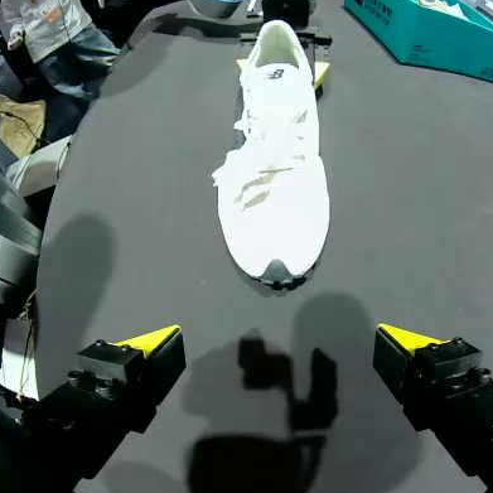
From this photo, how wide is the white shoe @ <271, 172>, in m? 0.086
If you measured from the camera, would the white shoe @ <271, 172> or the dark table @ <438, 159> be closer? white shoe
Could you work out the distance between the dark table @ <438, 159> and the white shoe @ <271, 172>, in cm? 24.4
